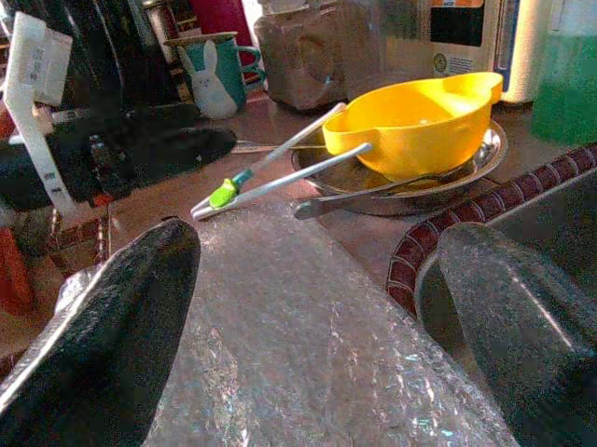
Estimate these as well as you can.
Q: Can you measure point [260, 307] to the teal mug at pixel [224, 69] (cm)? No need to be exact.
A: 38
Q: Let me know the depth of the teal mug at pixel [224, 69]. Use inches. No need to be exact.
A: 19
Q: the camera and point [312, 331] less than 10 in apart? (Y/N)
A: Y.
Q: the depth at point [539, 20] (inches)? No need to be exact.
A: 12
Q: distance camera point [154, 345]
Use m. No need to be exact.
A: 0.07
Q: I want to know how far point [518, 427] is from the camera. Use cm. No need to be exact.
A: 7
